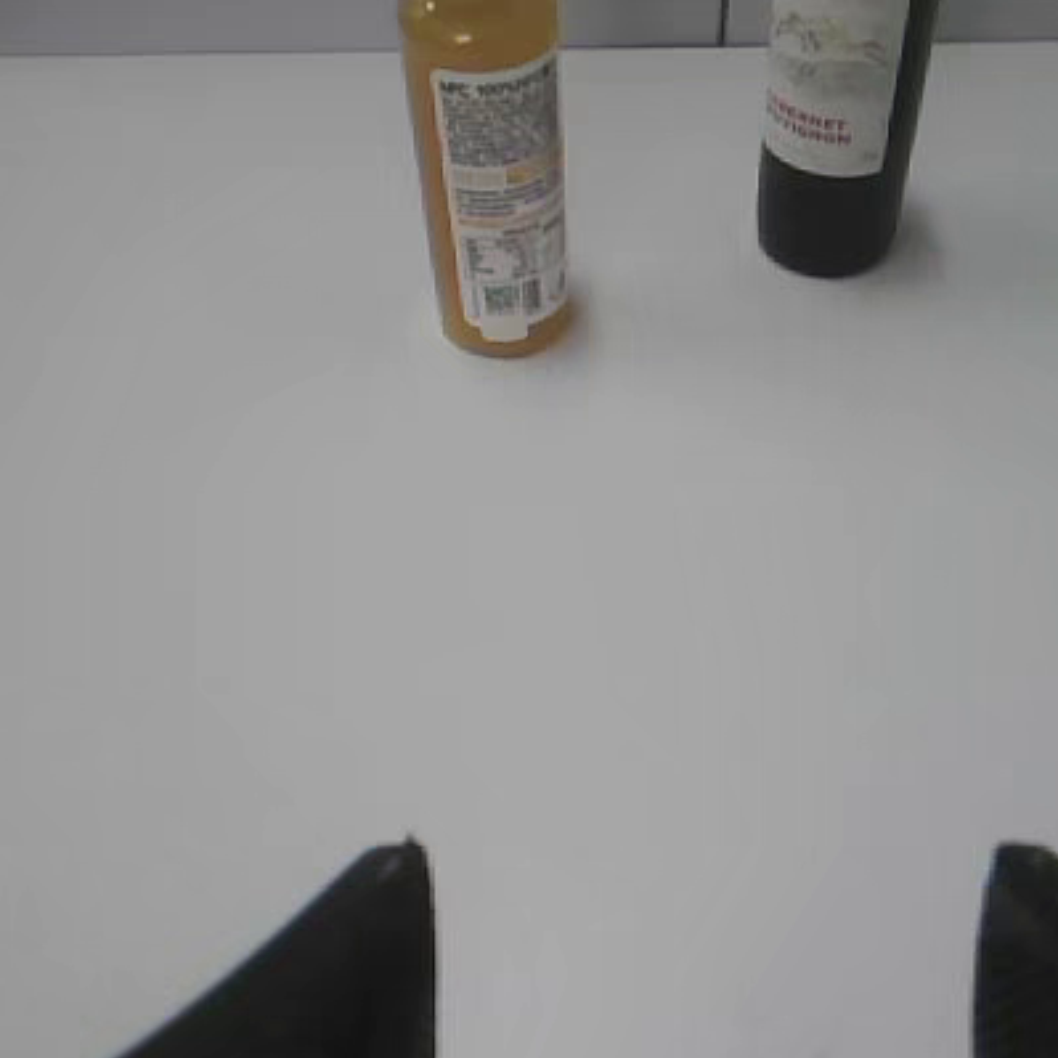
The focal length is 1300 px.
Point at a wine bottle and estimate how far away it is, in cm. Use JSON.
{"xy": [847, 57], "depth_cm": 46.3}
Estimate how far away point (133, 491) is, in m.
0.46
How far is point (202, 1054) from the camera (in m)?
0.08
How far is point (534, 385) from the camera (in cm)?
50.0
